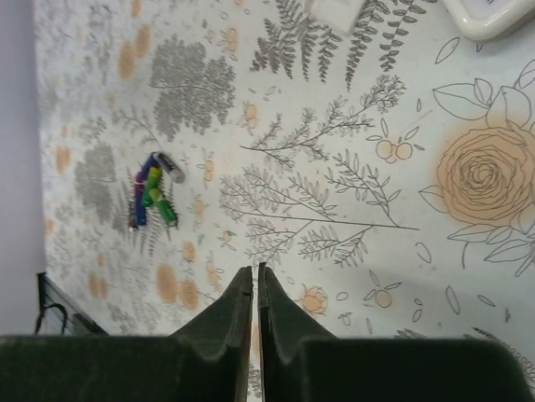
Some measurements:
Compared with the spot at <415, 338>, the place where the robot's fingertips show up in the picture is higher.
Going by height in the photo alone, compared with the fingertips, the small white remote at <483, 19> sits higher.
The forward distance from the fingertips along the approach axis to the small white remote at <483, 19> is 0.06m.
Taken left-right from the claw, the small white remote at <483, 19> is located 0.08m to the right.
